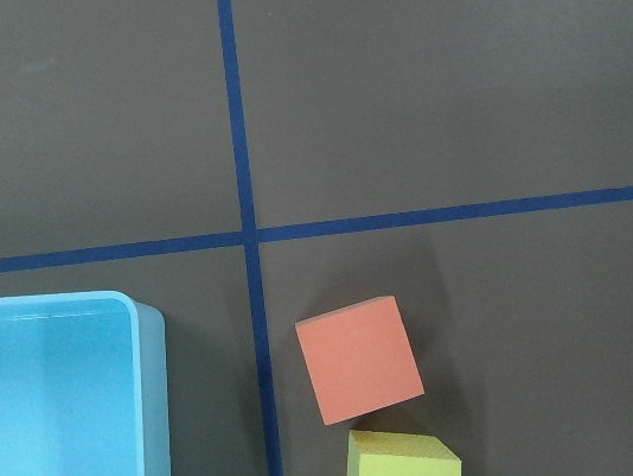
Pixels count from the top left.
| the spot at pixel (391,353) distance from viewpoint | 33.2 centimeters. |
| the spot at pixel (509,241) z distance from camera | 40.3 centimeters. |
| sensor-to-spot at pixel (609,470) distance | 39.1 centimeters. |
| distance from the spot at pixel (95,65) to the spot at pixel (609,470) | 46.9 centimeters. |
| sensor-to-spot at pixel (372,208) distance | 40.1 centimeters. |
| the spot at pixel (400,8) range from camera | 41.6 centimeters. |
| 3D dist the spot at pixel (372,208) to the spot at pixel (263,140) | 9.4 centimeters. |
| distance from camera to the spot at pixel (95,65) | 40.2 centimeters. |
